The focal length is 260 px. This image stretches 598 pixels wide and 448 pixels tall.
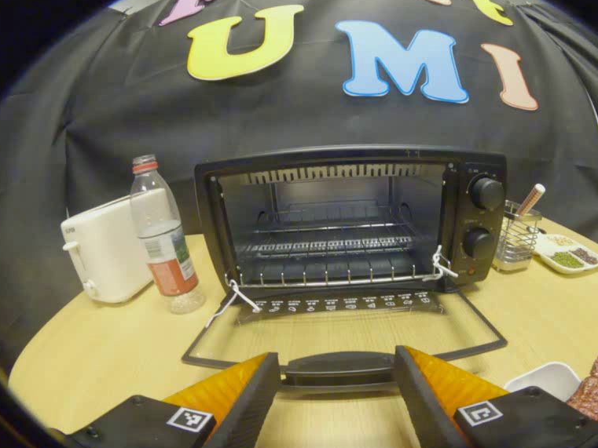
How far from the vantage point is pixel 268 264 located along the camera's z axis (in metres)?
0.340

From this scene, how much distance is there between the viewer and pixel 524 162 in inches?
20.23

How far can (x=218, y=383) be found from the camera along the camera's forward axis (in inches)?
3.81

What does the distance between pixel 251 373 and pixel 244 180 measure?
0.650 ft

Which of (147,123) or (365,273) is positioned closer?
(365,273)

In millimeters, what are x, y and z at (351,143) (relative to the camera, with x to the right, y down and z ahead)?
(119, -217, 559)

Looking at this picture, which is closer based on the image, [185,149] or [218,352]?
[218,352]

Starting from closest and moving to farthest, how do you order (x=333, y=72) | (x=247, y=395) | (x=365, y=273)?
1. (x=247, y=395)
2. (x=365, y=273)
3. (x=333, y=72)

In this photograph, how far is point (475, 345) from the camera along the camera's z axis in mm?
168

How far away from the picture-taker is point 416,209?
323 millimetres

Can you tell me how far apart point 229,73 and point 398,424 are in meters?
0.767

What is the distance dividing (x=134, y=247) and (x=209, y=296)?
173mm

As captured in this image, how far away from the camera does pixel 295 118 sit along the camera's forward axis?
0.552 metres

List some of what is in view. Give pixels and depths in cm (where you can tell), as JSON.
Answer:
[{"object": "handle", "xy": [339, 368]}, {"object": "black electric oven", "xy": [350, 220], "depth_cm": 45.9}]

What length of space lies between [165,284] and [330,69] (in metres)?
0.615

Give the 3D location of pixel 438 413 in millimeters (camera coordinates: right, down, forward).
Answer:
(50, 80, 56)

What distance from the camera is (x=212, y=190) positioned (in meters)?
0.259

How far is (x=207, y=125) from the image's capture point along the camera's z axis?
0.562 metres
